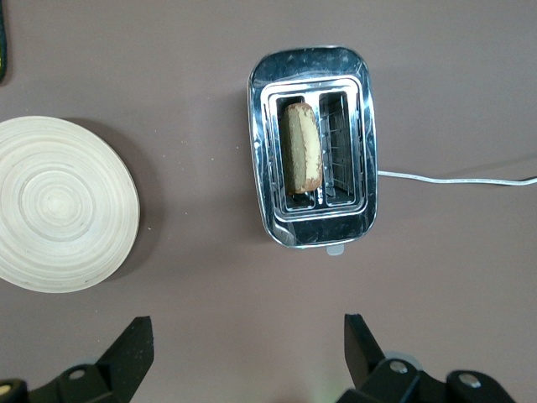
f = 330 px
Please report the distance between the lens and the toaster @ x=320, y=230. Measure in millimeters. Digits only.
413
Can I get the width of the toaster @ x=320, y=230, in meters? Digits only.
0.153
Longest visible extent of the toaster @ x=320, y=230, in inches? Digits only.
9.5
